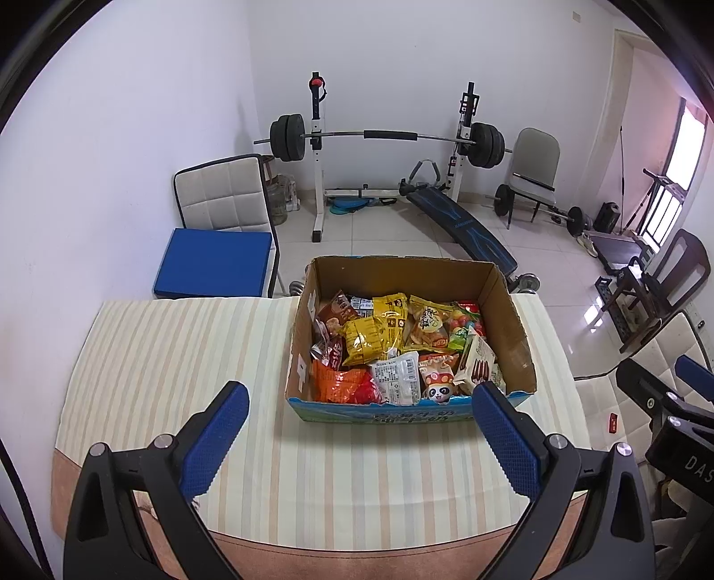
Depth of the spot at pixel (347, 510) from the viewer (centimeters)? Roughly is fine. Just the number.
30
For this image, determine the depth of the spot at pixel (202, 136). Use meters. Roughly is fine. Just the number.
0.97
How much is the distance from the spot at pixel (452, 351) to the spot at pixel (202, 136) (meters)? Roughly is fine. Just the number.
1.35
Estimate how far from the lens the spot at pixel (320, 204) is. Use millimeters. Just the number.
1876
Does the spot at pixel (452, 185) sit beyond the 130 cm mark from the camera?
Yes
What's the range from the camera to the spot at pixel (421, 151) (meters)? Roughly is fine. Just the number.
1.75
